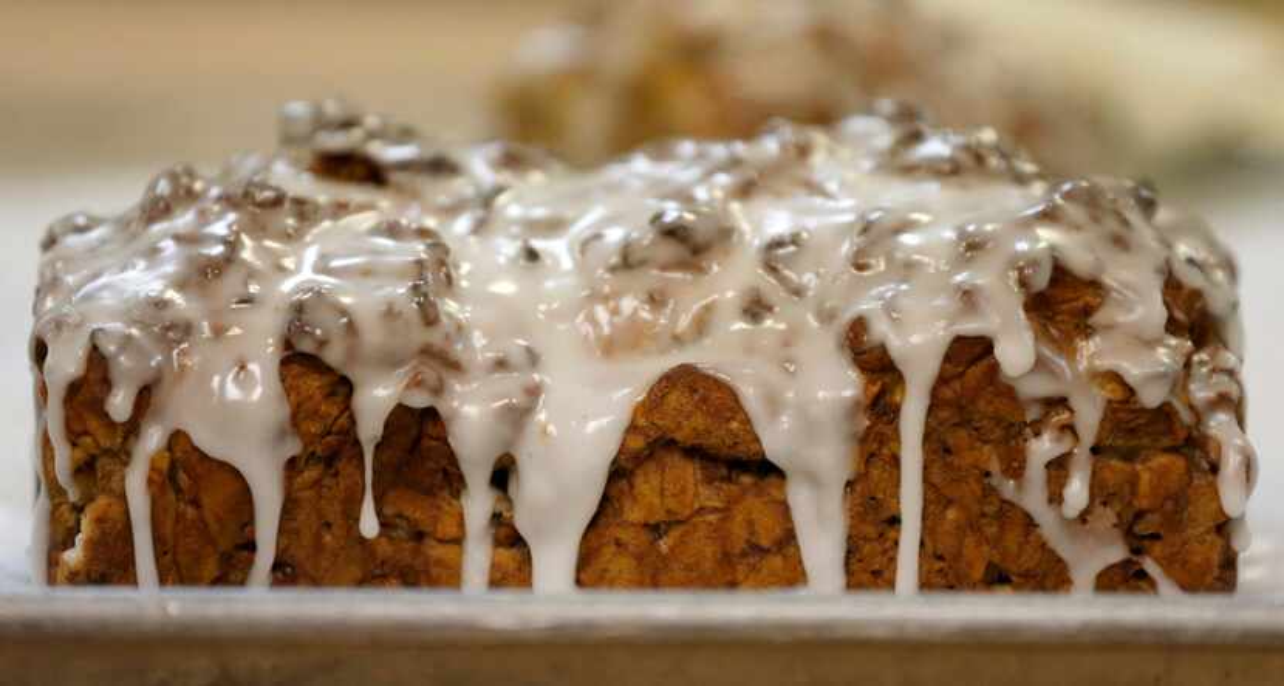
(1) Distance between the spot at (1113,417) and the glazed bread loaf near (636,370) please
Solution: Around 3.4 inches
(2) So how far is the spot at (712,341) from the spot at (285,287)?
Solution: Around 3.0 inches
(3) Compute the depth of the glazed bread loaf near (636,370) in camera coordinates.
Solution: Around 19.2 inches
(4) What's the distance from my viewpoint to the spot at (712,341)?
Solution: Around 19.3 inches
